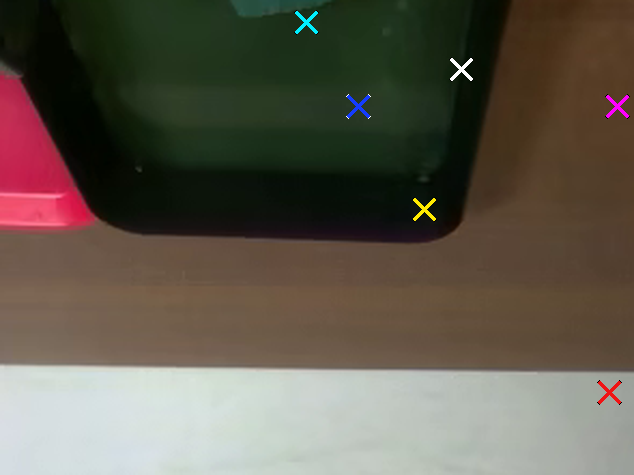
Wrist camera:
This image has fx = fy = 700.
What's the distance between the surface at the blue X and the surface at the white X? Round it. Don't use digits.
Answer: five centimetres
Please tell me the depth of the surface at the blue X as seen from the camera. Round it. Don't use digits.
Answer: thirty-four centimetres
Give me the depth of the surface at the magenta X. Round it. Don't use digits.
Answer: thirty-three centimetres
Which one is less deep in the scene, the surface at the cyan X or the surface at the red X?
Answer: the surface at the cyan X
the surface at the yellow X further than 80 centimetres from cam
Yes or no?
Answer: no
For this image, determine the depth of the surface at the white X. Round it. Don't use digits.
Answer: thirty-two centimetres
